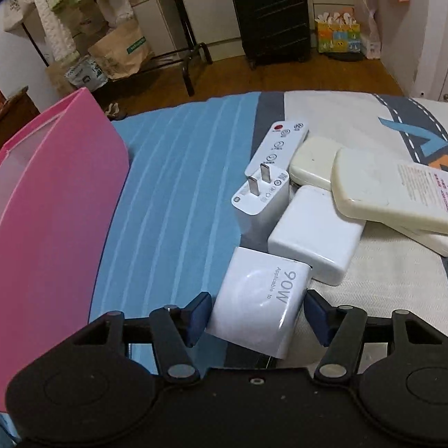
Query: Suppose a leash fixed at the camera lets a toy go as far as the white charger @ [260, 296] at most. Could the toy get to the white remote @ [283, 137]?
A) yes
B) no
Result: B) no
Query: Panning which way, right or left, would be a mistake if you want the pink box @ [53, 184] centred in the shot?
A) right
B) left
Result: A) right
Query: In a per-half count of items, which half's total, left or right, does the pink box @ [53, 184] not add to?
A) left
B) right
Result: B) right
